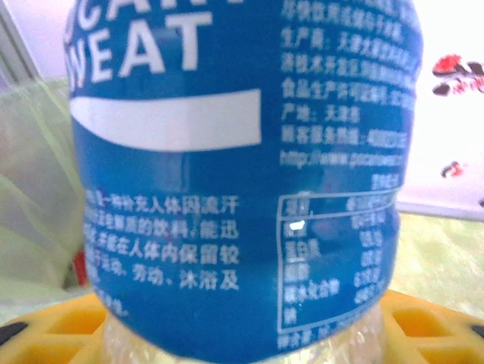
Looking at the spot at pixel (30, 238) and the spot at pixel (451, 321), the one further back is the spot at pixel (30, 238).
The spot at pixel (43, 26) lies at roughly 16.3 inches from the camera.
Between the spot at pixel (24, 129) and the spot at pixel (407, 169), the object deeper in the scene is the spot at pixel (407, 169).
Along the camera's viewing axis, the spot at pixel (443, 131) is 19.7 inches out.
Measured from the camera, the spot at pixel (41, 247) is 15.4 inches away.
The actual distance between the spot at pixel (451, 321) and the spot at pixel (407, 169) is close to 22.8 inches.
